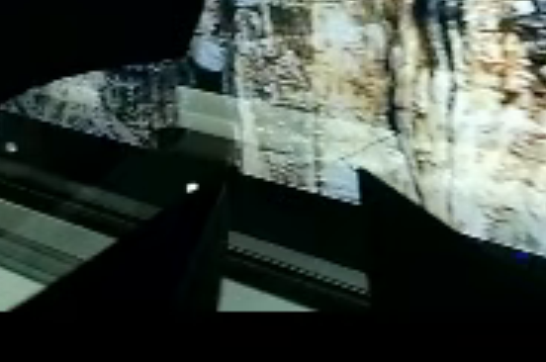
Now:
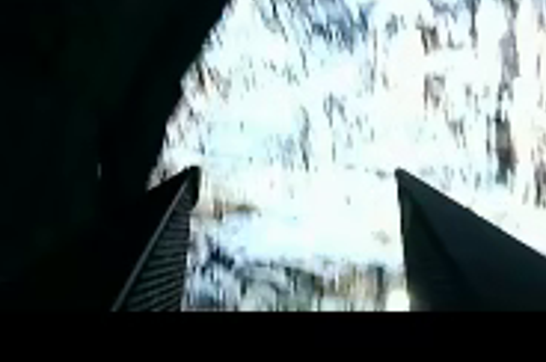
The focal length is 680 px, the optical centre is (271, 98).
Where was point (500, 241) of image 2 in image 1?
on the gripper
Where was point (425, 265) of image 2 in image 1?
on the gripper
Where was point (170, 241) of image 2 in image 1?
on the gripper
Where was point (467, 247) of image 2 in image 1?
on the gripper
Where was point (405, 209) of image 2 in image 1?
on the gripper
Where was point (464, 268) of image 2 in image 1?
on the gripper
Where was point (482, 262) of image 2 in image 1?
on the gripper
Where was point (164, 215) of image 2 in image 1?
on the gripper
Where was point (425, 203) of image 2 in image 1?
on the gripper
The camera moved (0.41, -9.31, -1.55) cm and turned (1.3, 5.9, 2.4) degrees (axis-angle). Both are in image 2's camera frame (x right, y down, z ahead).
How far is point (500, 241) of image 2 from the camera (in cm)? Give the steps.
Same point in image 1: it moves with the camera, so can't triangulate
Estimated depth: about 12.2 cm
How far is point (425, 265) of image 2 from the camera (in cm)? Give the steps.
Same point in image 1: it moves with the camera, so can't triangulate
Estimated depth: about 13.8 cm
